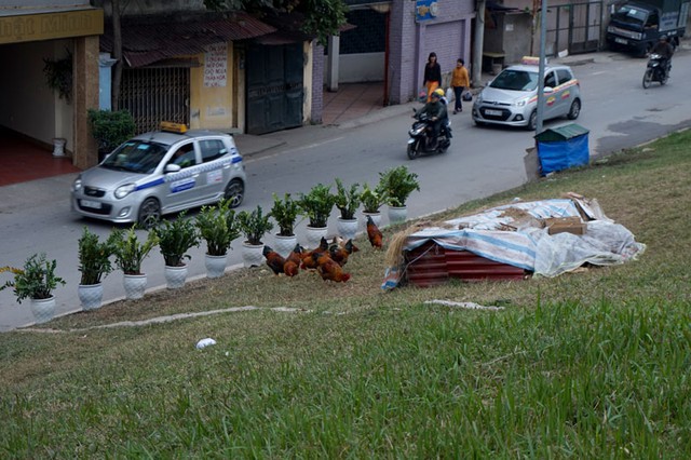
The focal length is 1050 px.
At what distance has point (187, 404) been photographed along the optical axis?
7.56 m

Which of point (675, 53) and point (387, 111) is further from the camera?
point (675, 53)

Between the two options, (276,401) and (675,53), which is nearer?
(276,401)

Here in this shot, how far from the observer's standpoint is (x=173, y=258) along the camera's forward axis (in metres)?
14.7

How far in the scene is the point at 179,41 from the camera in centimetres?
2419

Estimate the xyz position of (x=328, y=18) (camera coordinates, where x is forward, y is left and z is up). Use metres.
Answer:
(23.61, 0.38, 4.73)

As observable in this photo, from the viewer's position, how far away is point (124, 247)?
1422 cm

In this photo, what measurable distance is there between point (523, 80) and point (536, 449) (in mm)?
23817

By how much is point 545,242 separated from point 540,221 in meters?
0.77

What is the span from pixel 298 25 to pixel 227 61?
2.25 metres

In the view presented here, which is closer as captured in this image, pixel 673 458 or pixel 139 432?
pixel 673 458

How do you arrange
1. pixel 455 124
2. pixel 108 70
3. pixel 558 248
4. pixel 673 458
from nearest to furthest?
pixel 673 458
pixel 558 248
pixel 108 70
pixel 455 124

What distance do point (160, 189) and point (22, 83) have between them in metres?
8.20

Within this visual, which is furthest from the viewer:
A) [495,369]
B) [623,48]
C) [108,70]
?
[623,48]

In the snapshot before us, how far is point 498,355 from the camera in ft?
24.1

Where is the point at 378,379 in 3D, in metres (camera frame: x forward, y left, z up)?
(7.22, -0.23, -1.03)

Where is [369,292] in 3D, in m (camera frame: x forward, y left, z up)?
(12.99, -0.30, -0.77)

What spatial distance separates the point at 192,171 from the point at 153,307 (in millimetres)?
5943

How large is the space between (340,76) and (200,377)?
27.3 metres

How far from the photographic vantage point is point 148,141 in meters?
19.5

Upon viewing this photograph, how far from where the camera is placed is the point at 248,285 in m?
14.3

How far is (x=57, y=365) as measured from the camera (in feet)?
35.6

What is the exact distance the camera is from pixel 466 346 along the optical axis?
24.8 ft
